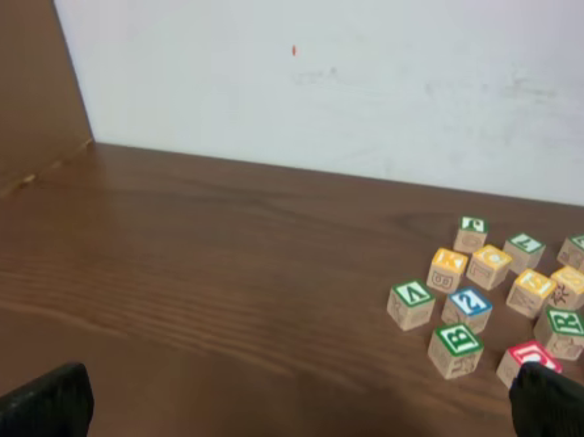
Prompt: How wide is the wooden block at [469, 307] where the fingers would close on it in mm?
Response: My estimate is 36 mm.

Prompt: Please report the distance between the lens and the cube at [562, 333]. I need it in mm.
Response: 351 mm from the camera.

